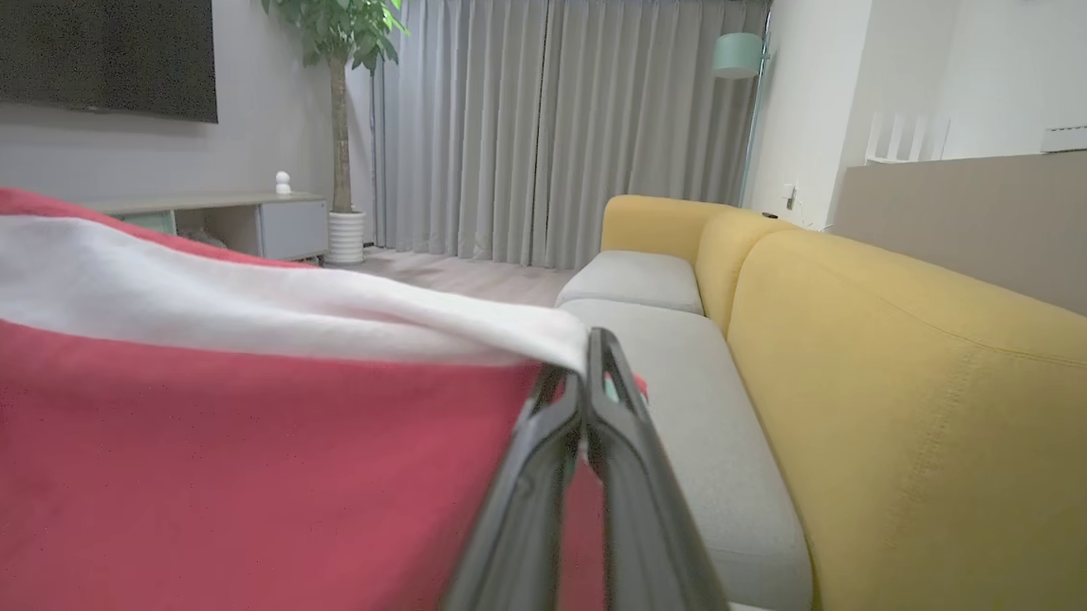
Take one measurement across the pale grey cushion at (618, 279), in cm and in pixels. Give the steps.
Physical span ≈ 54.8 cm
Edge pixels: (573, 277), (697, 284)
Apparent span = √((697 - 573)² + (284 - 277)²) = 124 px
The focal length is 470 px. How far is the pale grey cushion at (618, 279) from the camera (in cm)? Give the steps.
Depth = focal length · physical span / apparent span = 470 · 54.8 / 124 = 207.7 cm
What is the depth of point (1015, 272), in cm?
76.5
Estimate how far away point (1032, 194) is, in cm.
74.9
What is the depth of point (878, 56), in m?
1.50
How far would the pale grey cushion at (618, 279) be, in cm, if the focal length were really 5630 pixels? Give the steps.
Depth = focal length · physical span / apparent span = 5630 · 54.8 / 124 = 2488.1 cm
